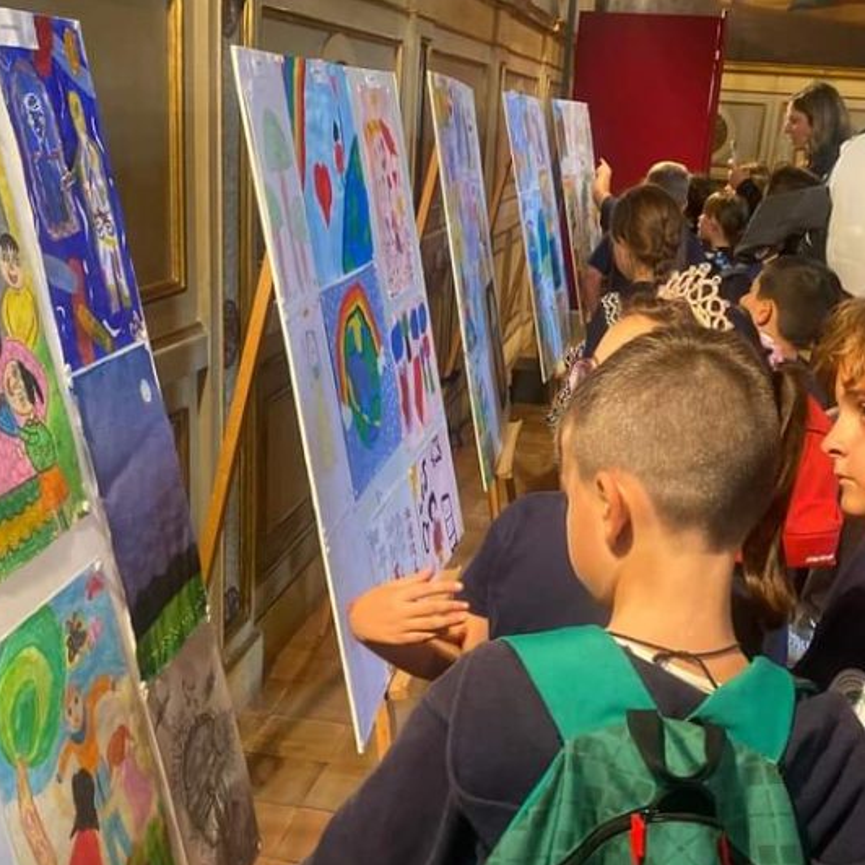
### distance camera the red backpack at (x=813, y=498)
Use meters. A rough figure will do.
1.93

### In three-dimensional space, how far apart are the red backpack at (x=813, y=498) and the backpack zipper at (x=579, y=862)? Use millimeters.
1011

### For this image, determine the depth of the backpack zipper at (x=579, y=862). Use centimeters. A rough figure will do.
101

